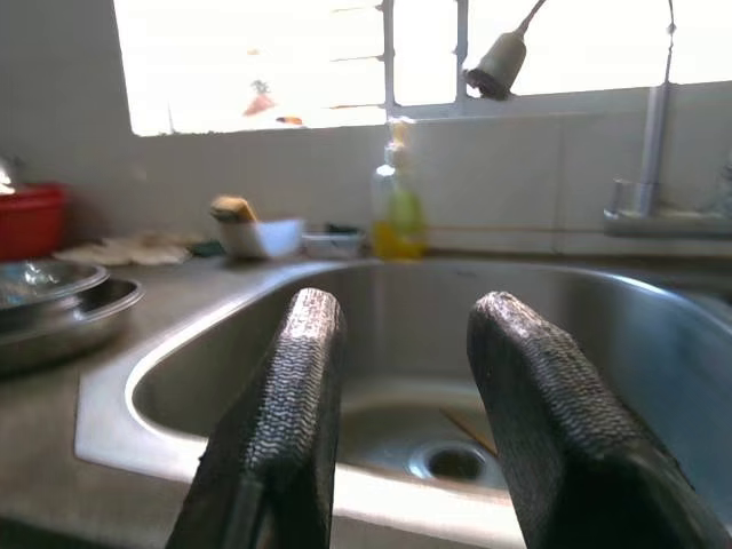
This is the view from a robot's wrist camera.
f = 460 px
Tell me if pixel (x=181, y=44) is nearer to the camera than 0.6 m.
No.
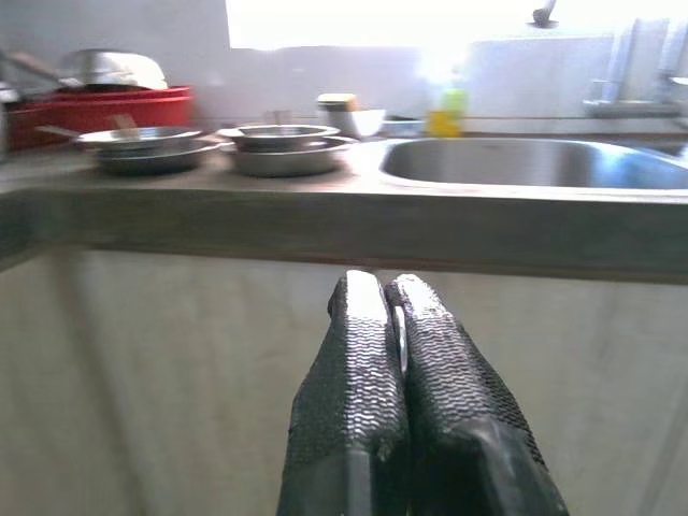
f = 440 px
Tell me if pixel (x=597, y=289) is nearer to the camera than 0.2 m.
No.
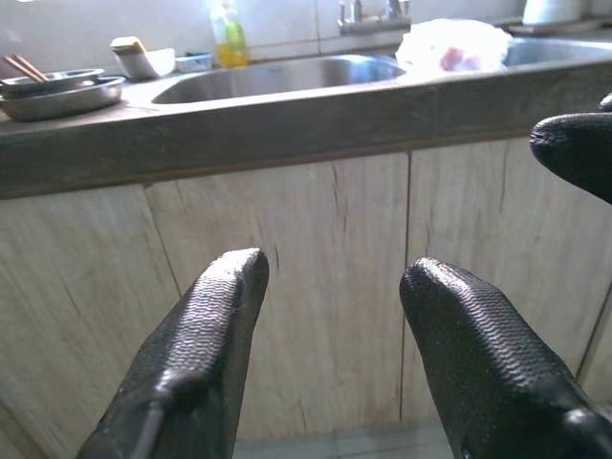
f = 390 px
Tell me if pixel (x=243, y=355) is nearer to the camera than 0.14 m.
Yes.
